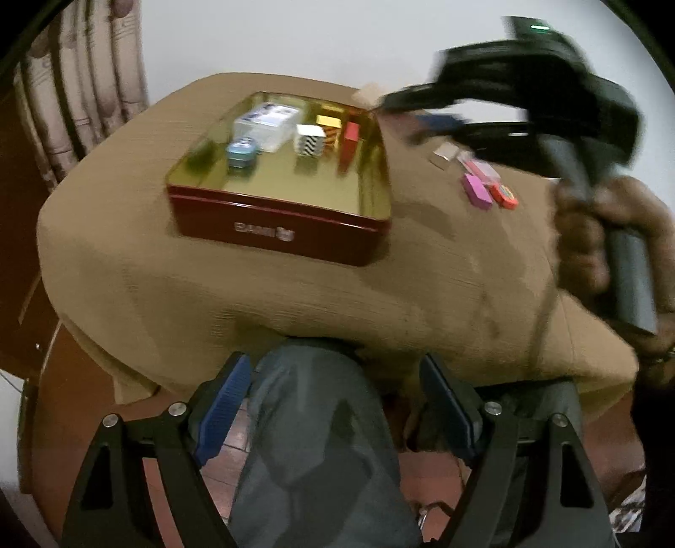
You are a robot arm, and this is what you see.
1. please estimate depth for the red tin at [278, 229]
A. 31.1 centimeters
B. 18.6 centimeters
B.
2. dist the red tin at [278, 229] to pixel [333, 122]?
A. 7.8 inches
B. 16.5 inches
A.
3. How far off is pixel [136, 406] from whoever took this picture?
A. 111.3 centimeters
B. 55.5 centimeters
B.
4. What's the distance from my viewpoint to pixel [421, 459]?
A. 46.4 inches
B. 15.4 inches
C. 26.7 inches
C.
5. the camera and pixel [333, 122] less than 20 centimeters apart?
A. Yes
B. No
B.
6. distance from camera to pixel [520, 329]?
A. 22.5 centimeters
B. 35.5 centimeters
A.
